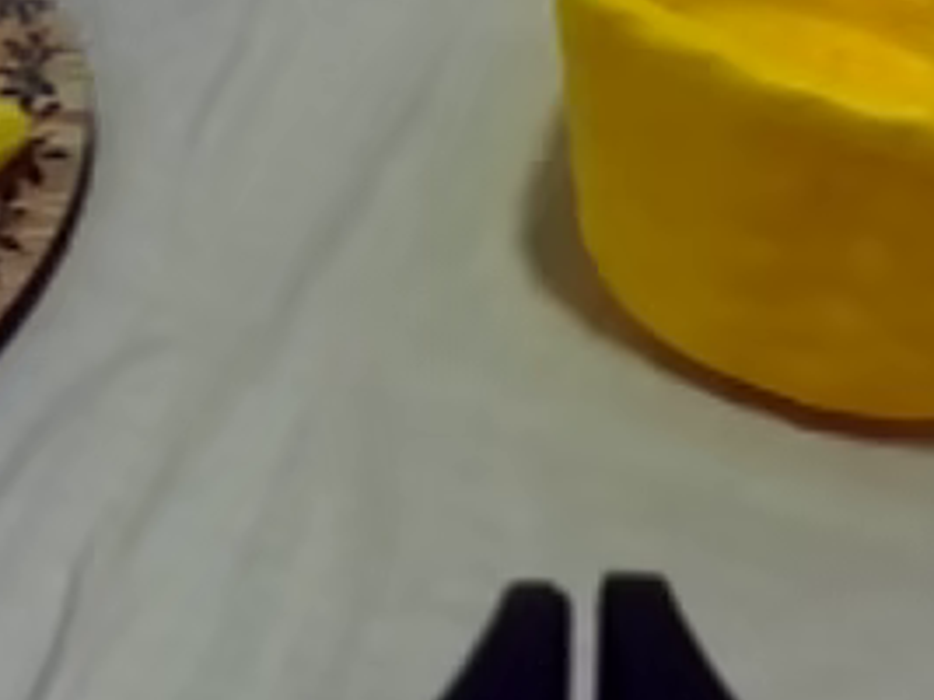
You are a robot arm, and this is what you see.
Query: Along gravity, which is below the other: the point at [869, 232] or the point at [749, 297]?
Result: Of the point at [869, 232] and the point at [749, 297], the point at [749, 297] is lower.
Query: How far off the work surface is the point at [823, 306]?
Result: Relative to the work surface, the height of the point at [823, 306] is 4.3 centimeters.
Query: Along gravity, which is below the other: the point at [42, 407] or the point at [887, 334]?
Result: Of the point at [42, 407] and the point at [887, 334], the point at [42, 407] is lower.
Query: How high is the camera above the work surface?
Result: The camera is 26.3 centimeters above the work surface.
